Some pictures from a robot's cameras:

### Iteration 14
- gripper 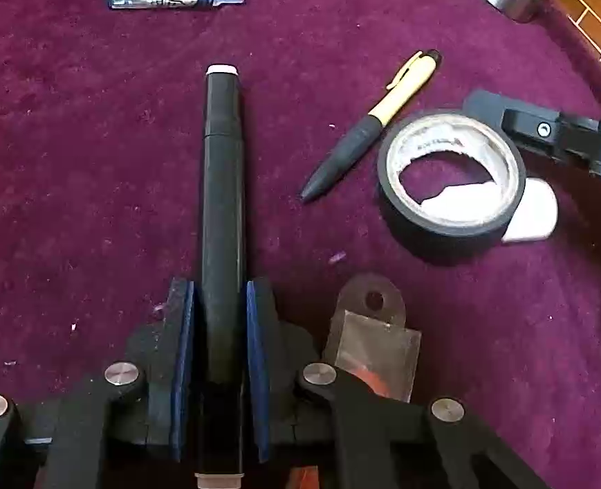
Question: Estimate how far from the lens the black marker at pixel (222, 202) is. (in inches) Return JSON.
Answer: {"value_in": 5.4}

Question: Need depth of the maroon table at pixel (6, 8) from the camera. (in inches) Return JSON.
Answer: {"value_in": 5.9}

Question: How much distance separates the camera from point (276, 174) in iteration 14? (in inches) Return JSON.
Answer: {"value_in": 6.3}

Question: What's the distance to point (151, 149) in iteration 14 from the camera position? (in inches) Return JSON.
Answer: {"value_in": 5.8}


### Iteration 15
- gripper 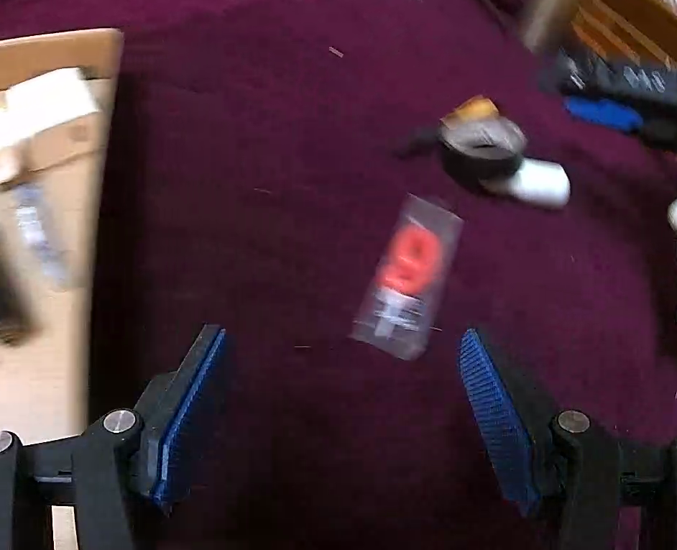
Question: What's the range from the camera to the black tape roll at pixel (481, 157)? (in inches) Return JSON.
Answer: {"value_in": 9.9}

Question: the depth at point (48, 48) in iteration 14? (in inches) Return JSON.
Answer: {"value_in": 5.9}

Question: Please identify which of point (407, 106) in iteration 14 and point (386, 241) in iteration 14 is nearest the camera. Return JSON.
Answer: {"value": "point (386, 241) in iteration 14"}

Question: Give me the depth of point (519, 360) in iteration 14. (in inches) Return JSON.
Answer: {"value_in": 6.5}

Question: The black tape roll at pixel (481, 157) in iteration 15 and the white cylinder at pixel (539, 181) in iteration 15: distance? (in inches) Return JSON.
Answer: {"value_in": 1.7}

